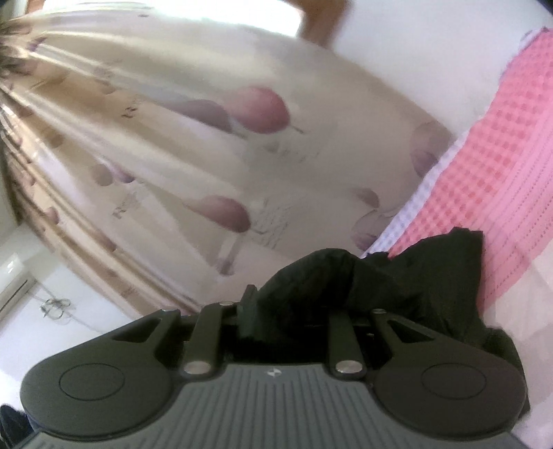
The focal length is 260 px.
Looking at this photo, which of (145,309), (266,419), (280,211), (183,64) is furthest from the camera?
(145,309)

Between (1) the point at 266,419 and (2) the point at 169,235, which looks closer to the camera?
(1) the point at 266,419

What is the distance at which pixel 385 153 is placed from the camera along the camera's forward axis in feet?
1.47

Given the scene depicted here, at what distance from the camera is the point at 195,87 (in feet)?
1.40

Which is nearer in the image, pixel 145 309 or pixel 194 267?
pixel 194 267

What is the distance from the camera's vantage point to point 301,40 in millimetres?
365

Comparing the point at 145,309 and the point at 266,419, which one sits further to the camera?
the point at 145,309

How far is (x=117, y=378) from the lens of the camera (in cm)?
4.6

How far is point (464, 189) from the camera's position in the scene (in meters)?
0.34

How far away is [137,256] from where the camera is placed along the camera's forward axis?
85.9cm

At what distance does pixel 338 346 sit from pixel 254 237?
563mm

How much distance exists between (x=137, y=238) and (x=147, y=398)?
923 millimetres

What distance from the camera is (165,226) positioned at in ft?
2.60

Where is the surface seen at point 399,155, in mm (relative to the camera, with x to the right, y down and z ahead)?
(231, -157, 444)

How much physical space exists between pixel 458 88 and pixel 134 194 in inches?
37.26

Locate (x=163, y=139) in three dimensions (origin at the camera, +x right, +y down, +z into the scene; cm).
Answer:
(-28.4, -24.3, 56.4)

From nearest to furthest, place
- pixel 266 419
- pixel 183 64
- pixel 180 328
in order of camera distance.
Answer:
pixel 266 419, pixel 180 328, pixel 183 64

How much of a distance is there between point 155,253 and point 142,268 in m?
0.12

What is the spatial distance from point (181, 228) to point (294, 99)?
0.54m

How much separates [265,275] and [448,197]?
1.838 feet

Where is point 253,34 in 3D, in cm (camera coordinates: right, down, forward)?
(-4.6, -37.1, 36.7)

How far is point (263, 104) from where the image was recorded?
0.43m

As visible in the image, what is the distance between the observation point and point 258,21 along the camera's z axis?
35.9cm
